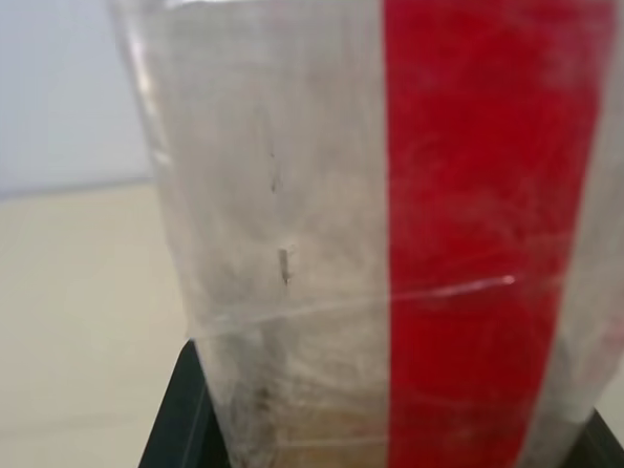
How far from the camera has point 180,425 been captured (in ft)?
0.20

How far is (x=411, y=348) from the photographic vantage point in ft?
0.27

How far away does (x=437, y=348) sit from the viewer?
0.256 ft

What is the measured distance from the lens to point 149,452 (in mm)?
57

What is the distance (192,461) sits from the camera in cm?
5.8
